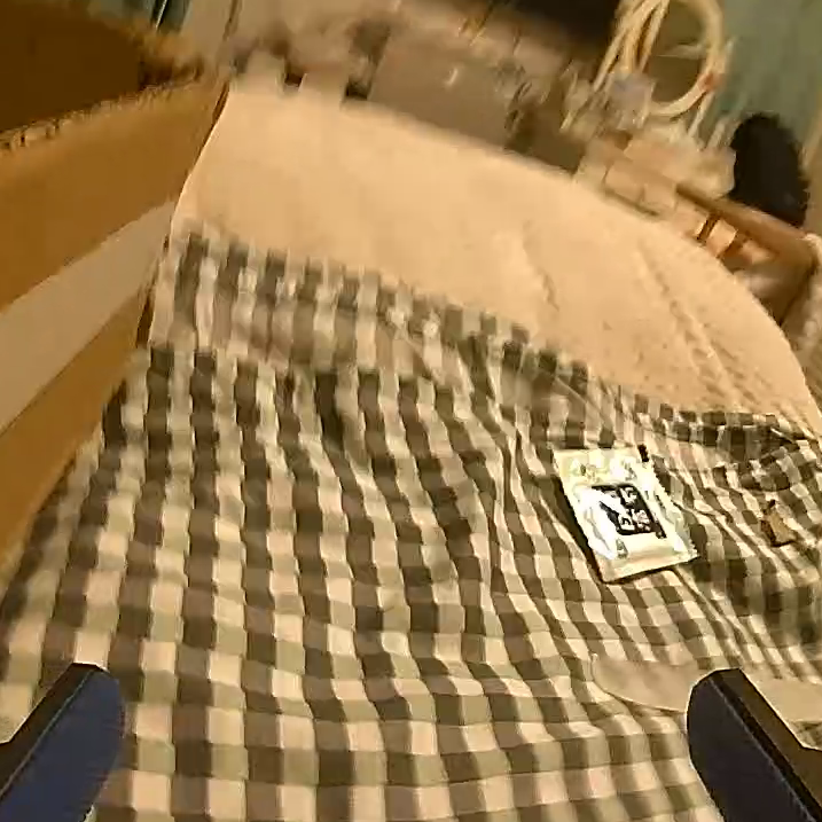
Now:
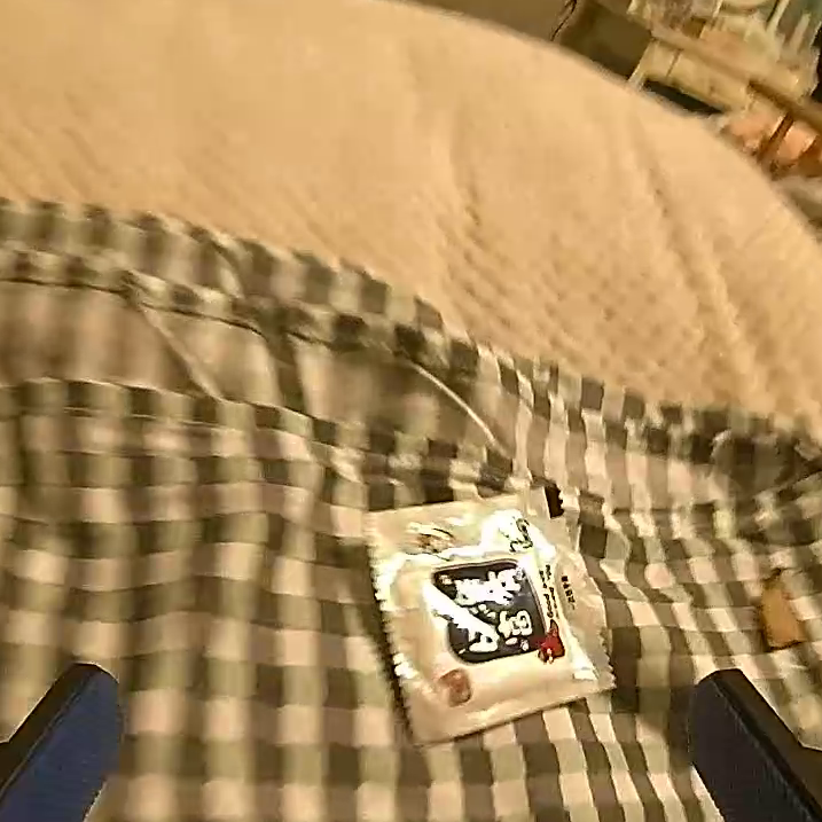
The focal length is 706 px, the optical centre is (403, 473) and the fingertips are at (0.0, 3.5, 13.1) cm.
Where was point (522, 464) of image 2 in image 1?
[618, 435]
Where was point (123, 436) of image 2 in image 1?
[402, 409]
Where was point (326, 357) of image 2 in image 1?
[500, 368]
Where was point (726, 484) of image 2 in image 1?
[727, 457]
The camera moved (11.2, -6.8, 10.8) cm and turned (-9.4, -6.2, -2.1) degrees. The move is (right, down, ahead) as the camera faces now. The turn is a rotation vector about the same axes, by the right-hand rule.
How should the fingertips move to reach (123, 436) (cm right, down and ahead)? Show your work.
In image 1: (402, 409)
Lens distortion: small
Without the rotation = (402, 409) rotated by (9.4, 6.2, 2.1) degrees = (485, 290)
Disparity in x = 485 - 123 = 362 px
Pixels from centre = 485 - 403 = 82 px
Depth = (focal length * move right - pixels from centre * move ahead) / disparity = (706 * 11.2 - 82 * 10.8) / 362 = (7907.2 - 885.6) / 362 = 7021.6 / 362 = 19.4 cm
Right of the camera ~ -8.2 cm
Down from the camera ~ -1.1 cm
From the fingertips = (right, down, depth) - fingertips = (-8.2, -1.1, 19.4) - (0.0, 3.5, 13.1) = (-8.2, -4.6, 6.3) cm
If I closed now, would that point be between the fingertips? no
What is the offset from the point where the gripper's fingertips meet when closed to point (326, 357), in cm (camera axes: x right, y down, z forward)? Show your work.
In image 1: (500, 368)
Lens distortion: small
Without the rotation = (500, 368) rotated by (9.4, 6.2, 2.1) degrees = (591, 247)
Disparity in x = 591 - 326 = 265 px
Pixels from centre = 591 - 403 = 188 px
Depth = (focal length * move right - pixels from centre * move ahead) / disparity = (706 * 11.2 - 188 * 10.8) / 265 = (7907.2 - 2030.4) / 265 = 5876.8 / 265 = 22.2 cm
Right of the camera = (x - centre x) * depth / focal length = (326 - 403) * 22.2 / 706 = -2.4 cm
Down from the camera = (y - centre y) * depth / focal length = (357 - 473) * 22.2 / 706 = -3.6 cm
From the fingertips = (right, down, depth) - fingertips = (-2.4, -3.6, 22.2) - (0.0, 3.5, 13.1) = (-2.4, -7.1, 9.1) cm
If I closed now, would that point be between the fingertips? no
